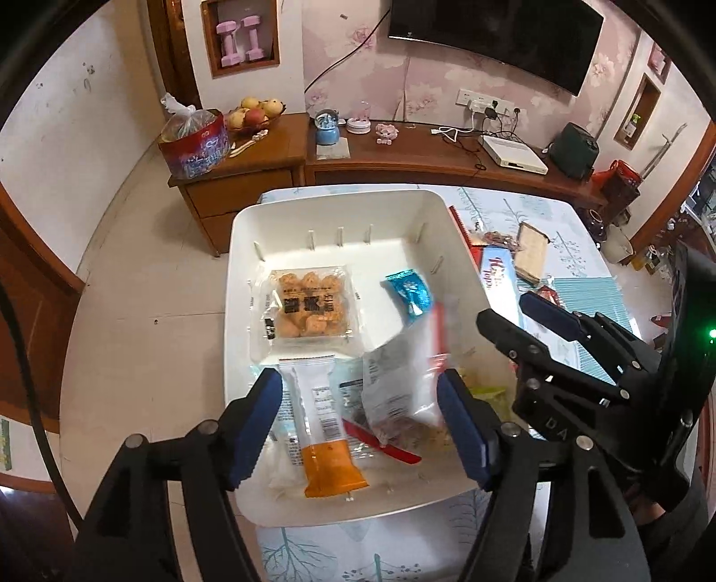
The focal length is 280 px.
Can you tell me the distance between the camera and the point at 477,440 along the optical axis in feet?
0.235

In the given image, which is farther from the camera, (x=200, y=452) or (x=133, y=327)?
(x=133, y=327)

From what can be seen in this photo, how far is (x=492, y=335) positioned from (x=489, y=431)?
89 mm

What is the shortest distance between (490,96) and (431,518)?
1.595 metres

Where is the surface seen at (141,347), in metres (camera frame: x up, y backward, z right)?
(-0.192, -0.930, -0.947)

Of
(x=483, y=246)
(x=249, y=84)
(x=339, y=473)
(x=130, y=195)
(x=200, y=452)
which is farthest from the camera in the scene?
(x=130, y=195)

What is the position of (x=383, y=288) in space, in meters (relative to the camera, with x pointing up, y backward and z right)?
(0.019, -0.341, 0.034)

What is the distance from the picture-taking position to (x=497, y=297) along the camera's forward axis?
10.92 inches

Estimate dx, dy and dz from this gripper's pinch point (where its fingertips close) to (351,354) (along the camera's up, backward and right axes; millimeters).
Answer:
(-21, -165, -4)

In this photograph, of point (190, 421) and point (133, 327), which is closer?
point (190, 421)

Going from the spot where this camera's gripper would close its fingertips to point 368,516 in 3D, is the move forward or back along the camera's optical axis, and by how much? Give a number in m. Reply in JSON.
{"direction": "forward", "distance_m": 0.024}

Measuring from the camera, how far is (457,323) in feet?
0.990

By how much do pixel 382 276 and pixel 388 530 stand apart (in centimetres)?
30.3

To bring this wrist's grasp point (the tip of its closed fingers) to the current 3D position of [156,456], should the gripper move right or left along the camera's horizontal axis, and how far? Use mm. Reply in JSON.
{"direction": "left", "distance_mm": 63}

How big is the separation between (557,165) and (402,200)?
1540 mm

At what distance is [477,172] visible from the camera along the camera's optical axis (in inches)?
38.81

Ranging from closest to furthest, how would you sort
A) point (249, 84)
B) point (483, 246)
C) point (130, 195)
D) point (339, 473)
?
point (339, 473) → point (483, 246) → point (249, 84) → point (130, 195)

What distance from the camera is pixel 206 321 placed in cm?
100.7

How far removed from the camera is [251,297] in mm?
295

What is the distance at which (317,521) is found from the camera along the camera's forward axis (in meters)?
0.155

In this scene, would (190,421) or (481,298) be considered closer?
(481,298)

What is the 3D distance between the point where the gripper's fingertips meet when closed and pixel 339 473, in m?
0.122

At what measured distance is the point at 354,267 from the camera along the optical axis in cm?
35.3

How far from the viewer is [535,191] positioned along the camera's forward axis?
106.9cm

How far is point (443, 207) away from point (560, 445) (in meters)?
0.290

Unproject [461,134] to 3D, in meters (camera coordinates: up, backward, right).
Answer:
(0.857, -1.129, 0.531)

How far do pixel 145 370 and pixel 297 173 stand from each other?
3.265ft
